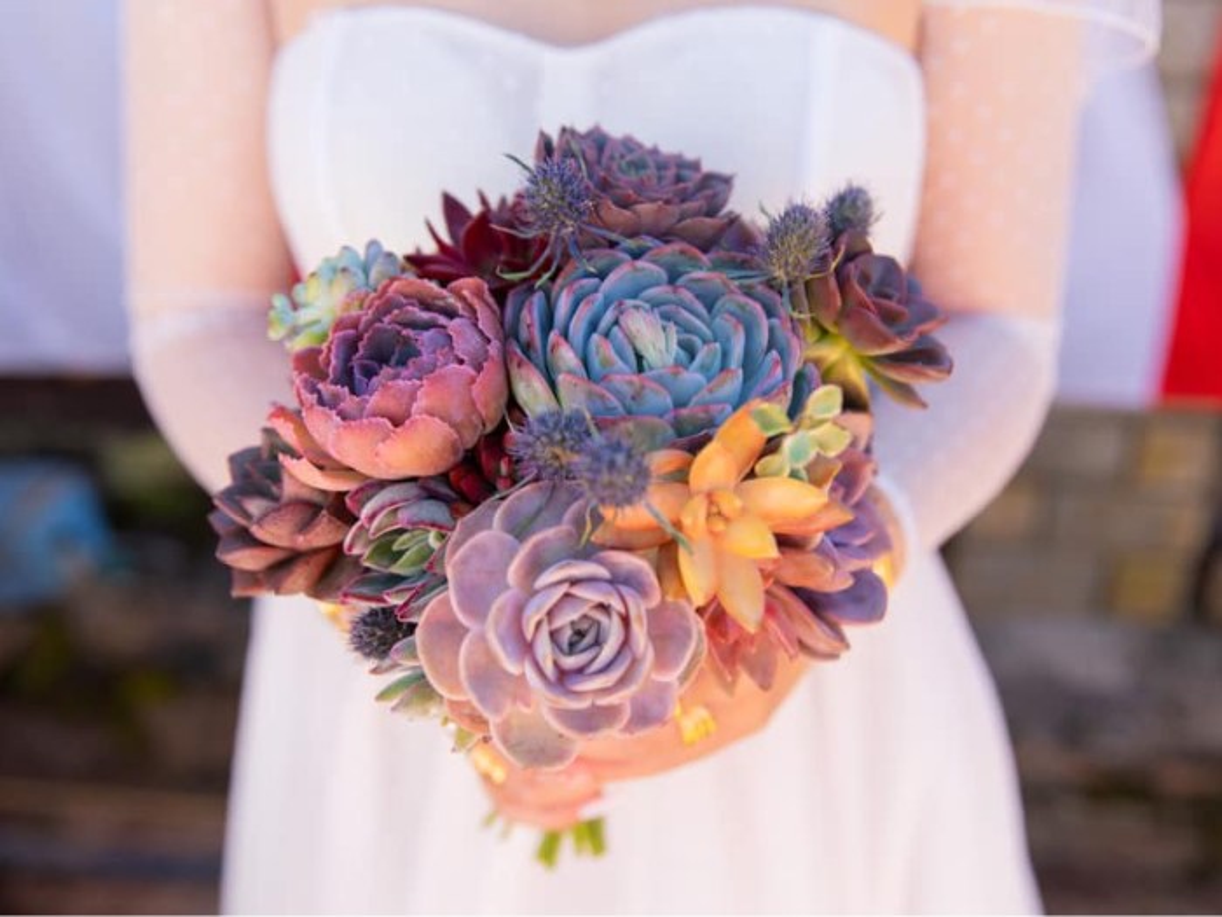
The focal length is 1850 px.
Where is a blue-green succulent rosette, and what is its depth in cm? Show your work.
Position in the image: (648, 343)
Opposite edges: (508, 336), (798, 350)
Span in the image = √((798 - 508)² + (350 - 336)²) = 290 px
True span ≈ 10.0 cm
Depth = focal length · true span / span in the image = 1850 · 10.0 / 290 = 63.8 cm
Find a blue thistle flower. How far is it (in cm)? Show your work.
Position in the image: (554, 212)
Opposite edges: (542, 282), (562, 156)
Span in the image = √((562 - 542)² + (282 - 156)²) = 128 px
True span ≈ 4.6 cm
Depth = focal length · true span / span in the image = 1850 · 4.6 / 128 = 66.5 cm
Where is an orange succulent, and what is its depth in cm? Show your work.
Position in the image: (723, 521)
Opposite edges: (594, 535), (851, 514)
Span in the image = √((851 - 594)² + (535 - 514)²) = 258 px
True span ≈ 8.8 cm
Depth = focal length · true span / span in the image = 1850 · 8.8 / 258 = 63.1 cm
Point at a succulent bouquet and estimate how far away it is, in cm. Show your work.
Position in the image: (583, 453)
Opposite edges: (238, 594), (929, 306)
Span in the image = √((929 - 238)² + (594 - 306)²) = 749 px
True span ≈ 26.3 cm
Depth = focal length · true span / span in the image = 1850 · 26.3 / 749 = 65.0 cm
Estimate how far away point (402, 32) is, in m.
0.909
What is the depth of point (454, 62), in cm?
90.5
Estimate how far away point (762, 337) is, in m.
0.636
